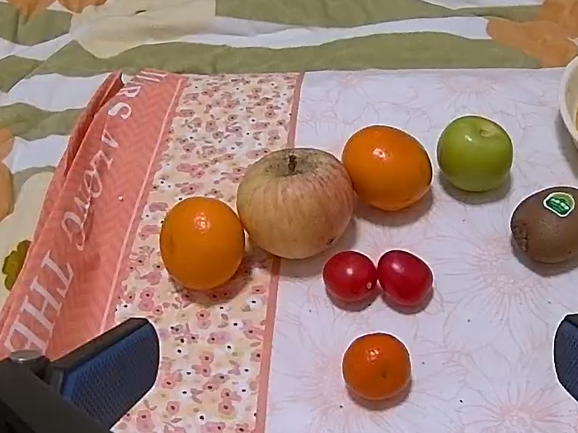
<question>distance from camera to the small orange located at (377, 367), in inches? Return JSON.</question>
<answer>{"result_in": 12.4}</answer>
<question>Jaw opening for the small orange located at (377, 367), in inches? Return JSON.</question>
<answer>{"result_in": 1.4}</answer>
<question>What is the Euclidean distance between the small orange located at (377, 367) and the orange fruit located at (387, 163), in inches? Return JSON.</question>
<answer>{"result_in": 5.4}</answer>
